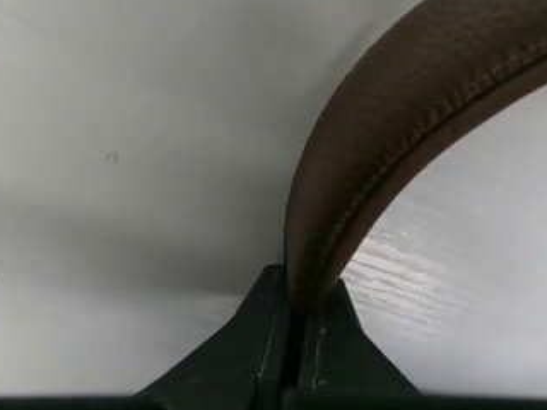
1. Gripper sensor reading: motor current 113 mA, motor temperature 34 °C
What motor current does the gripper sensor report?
The gripper's motor current is 113 mA.
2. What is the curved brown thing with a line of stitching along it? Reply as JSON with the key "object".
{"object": "leather-like band, possibly a headband"}
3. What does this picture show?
A curved brown band with a stitched seam is between the dark fingers of a gripper, above a shiny white surface.
4. If you measured straight from the brown headband at <503, 35> to point <113, 193> with a ruler, what would you get? Reply in plain English.
As the crow flies, the brown headband at <503, 35> to point <113, 193> is 79 millimetres.
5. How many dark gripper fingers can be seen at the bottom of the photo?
Two fingers
